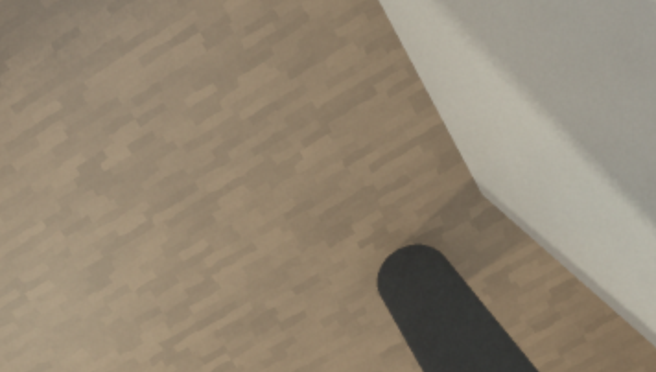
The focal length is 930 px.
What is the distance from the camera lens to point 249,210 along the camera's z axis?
1102 mm

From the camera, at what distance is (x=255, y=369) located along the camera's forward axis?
1.16 meters

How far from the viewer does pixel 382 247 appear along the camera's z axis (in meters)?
1.14

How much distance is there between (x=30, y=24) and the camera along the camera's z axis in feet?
3.29

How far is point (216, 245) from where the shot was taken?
110.7 cm

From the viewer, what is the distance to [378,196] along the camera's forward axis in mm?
1123
